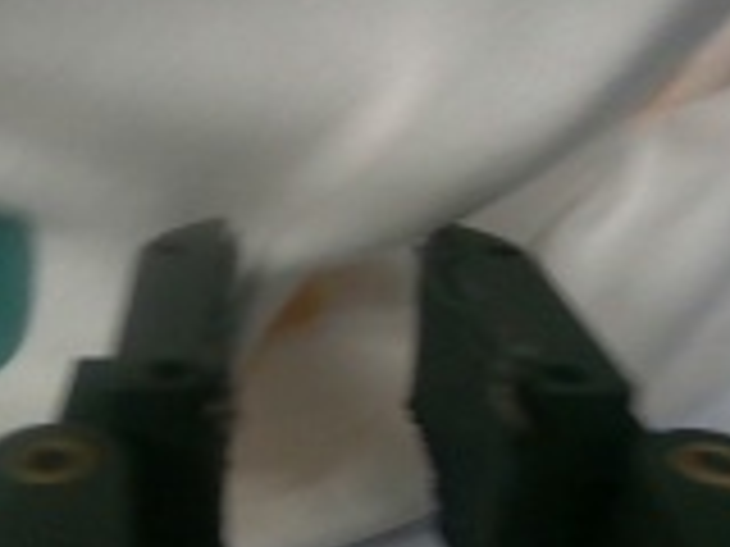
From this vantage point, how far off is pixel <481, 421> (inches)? 3.3
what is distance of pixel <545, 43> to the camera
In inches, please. 4.5
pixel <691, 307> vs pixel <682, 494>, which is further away pixel <691, 307>
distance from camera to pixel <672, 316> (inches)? 6.2
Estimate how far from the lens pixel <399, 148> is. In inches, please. 4.7
